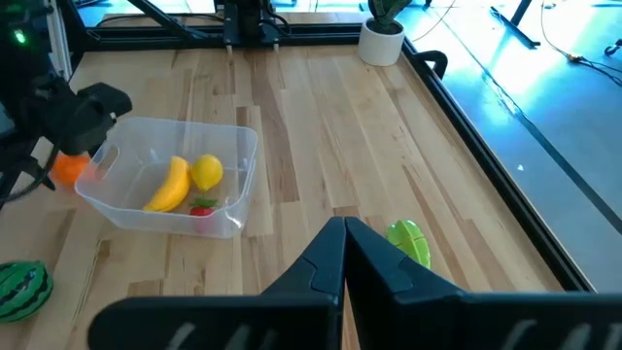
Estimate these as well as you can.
Question: What depth would a depth sensor at the camera report for the spot at pixel 523,91? Round it. Answer in a sentence.
Answer: I'd estimate 93 inches.

Question: the depth at the spot at pixel 434,209? Round it. Answer in a sentence.
Answer: The spot at pixel 434,209 sits about 19 inches away.

Question: How much is the distance from the spot at pixel 507,224 to the spot at pixel 580,169? Round it. Tell me briefly.
Answer: Best guess: 78 inches.

Question: hey which is further back, the spot at pixel 52,124 or the spot at pixel 521,90
Tell me briefly.
Answer: Probably the spot at pixel 521,90.

Question: Distance to the spot at pixel 580,169 exceeds distance to the spot at pixel 158,233 by how much? Round it. Tell me briefly.
Answer: Looks like 59 inches.

